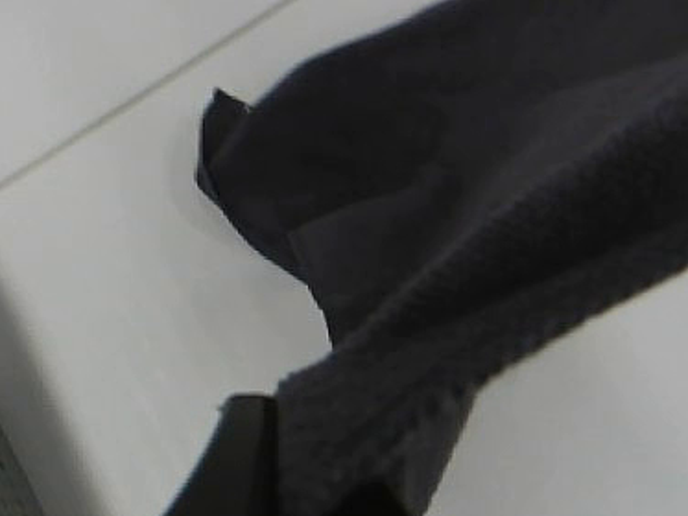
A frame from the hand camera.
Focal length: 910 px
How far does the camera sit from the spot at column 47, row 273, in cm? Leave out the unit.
50.2
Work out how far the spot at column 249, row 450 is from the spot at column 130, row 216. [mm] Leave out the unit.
424
